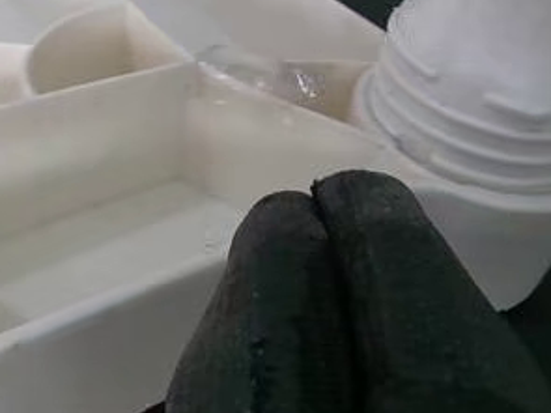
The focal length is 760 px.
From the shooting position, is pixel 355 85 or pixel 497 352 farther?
pixel 355 85

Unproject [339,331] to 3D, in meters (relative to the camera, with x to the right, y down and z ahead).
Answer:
(0.006, 0.011, 0.070)

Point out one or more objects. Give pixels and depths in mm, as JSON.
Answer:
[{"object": "corner socket", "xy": [508, 240], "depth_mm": 168}]

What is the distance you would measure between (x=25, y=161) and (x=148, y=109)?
0.100 feet

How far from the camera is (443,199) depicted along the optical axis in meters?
0.157

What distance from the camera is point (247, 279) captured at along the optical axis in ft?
0.247

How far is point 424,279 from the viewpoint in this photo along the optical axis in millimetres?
72

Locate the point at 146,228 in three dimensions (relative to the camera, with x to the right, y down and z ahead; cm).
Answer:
(-3.1, 0.5, 18.9)

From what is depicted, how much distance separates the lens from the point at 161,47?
0.187 metres

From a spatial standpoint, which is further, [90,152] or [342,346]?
[90,152]

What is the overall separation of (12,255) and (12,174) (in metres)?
0.021

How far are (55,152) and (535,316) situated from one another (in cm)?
12.4

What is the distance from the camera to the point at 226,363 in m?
0.066

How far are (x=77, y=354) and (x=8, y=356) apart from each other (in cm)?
1.3

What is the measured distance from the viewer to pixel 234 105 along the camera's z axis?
178mm

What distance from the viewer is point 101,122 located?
173 mm

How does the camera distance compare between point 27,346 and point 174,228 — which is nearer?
point 27,346

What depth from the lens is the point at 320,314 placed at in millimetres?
70
